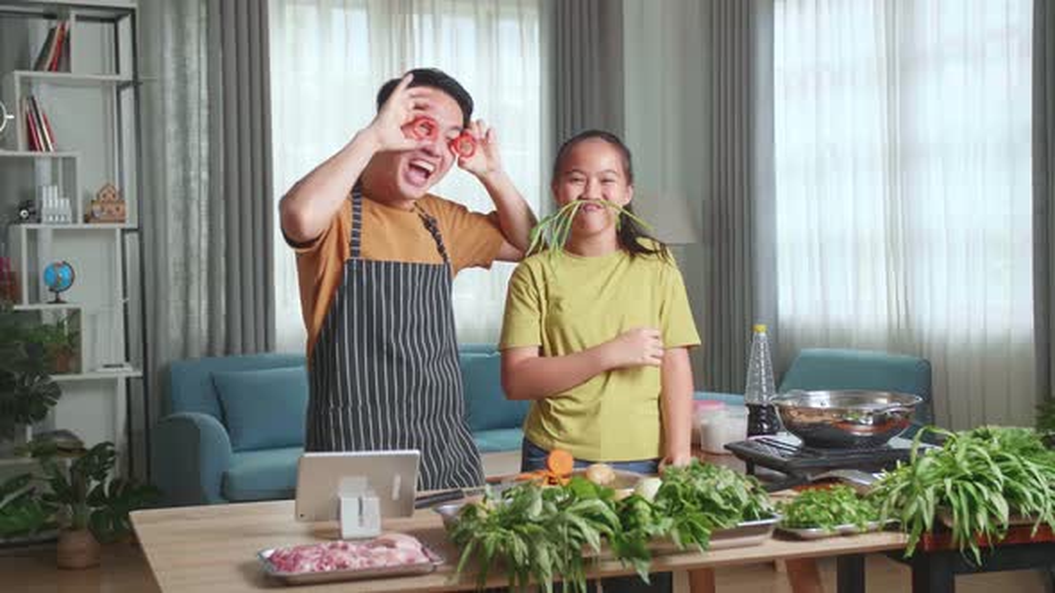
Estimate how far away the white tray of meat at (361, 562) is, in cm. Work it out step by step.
Opposite edges: (261, 565), (431, 551)
Real size ~ 23.3 cm
Size in pixels = sqrt((431 - 261)**2 + (565 - 551)**2) = 171 px
Focal length ~ 1270 px
Depth = focal length * real size / size in pixels = 1270 * 23.3 / 171 = 173.0 cm
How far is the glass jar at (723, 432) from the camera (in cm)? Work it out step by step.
Opposite edges: (723, 405), (723, 454)
Real size ~ 11.8 cm
Size in pixels = 454 - 405 = 49 px
Depth = focal length * real size / size in pixels = 1270 * 11.8 / 49 = 305.8 cm
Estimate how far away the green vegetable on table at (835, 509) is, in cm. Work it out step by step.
Opposite edges: (778, 512), (877, 506)
Real size ~ 15.2 cm
Size in pixels = sqrt((877 - 778)**2 + (512 - 506)**2) = 99 px
Depth = focal length * real size / size in pixels = 1270 * 15.2 / 99 = 195.0 cm
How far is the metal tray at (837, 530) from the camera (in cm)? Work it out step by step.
Opposite edges: (775, 532), (885, 527)
Real size ~ 16.8 cm
Size in pixels = sqrt((885 - 775)**2 + (532 - 527)**2) = 110 px
Depth = focal length * real size / size in pixels = 1270 * 16.8 / 110 = 194.0 cm
